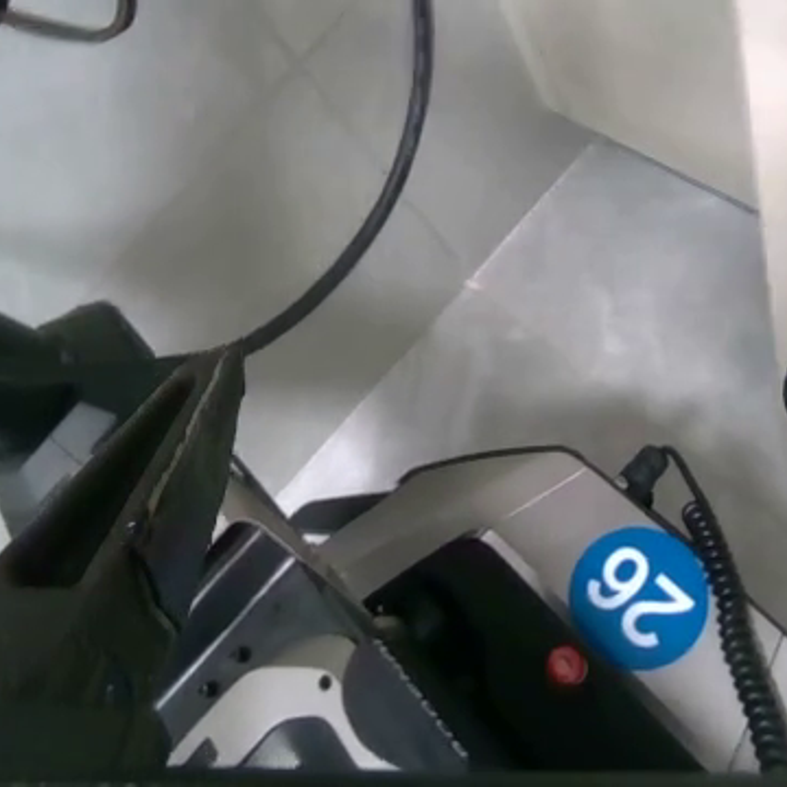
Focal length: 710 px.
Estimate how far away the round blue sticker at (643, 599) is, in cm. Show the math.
Physical size ≈ 9.6 cm
Edge pixels: (590, 546), (690, 647)
Apparent size = √((690 − 590)² + (647 − 546)²) = 142 px
Distance = focal length × physical size ÷ apparent size = 710 × 9.6 ÷ 142 = 48.0 cm
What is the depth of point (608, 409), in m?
0.823
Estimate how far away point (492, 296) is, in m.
0.953
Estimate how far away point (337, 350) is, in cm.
91.3
